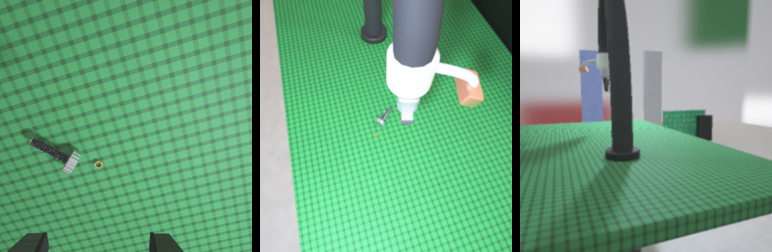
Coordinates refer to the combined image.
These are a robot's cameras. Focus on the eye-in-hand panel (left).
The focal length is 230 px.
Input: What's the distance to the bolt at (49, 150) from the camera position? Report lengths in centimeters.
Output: 25.4 cm.
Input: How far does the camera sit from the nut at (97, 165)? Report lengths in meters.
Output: 0.279 m.
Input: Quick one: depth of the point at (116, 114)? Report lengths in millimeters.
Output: 256 mm.
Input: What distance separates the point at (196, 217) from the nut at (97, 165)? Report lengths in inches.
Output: 6.2 in.
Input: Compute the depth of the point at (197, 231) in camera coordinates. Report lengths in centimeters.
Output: 32.1 cm.
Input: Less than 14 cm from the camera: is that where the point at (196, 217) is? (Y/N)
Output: N.
